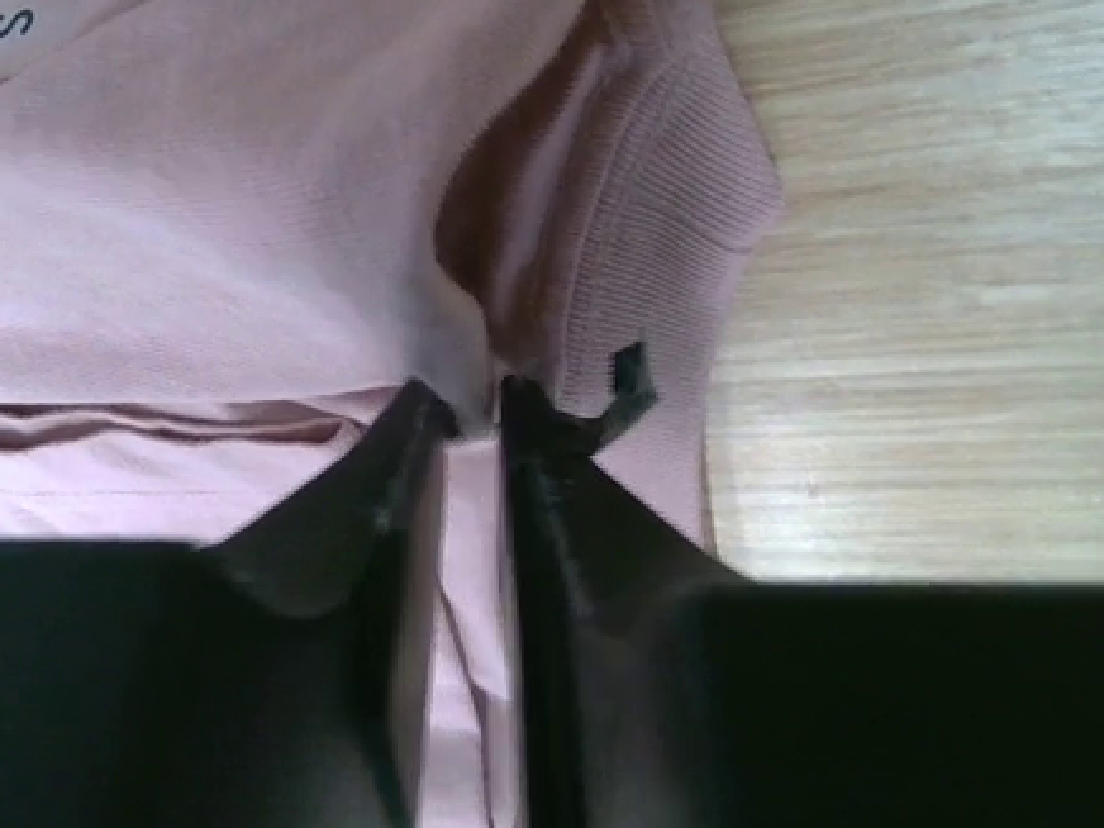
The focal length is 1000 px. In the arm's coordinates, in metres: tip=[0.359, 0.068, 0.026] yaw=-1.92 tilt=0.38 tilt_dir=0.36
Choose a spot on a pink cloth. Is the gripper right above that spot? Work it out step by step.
Pink cloth: at (97, 292)
Going straight down, the gripper lands at: (490, 347)
Gap right in the image ≈ -0.062 m
Gap up in the image ≈ 0.008 m
Image right, in the arm's axes = (cos(yaw), sin(yaw)) = (cos(-1.92), sin(-1.92)) = (-0.342, -0.940)
Image up, in the arm's axes = (-sin(yaw), cos(yaw)) = (0.940, -0.342)
Move = gap right × image right + gap up × image up = -0.062 × (-0.342, -0.940) + 0.008 × (0.940, -0.342) = (0.029, 0.056) m
New position = tip + move = (0.359, 0.068) + (0.029, 0.056) = (0.388, 0.124) m
Distance to move = √(0.029² + 0.056²) = 0.063 m
Lined up (within 0.02 m)? 0.063 ≥ 0.02, so no
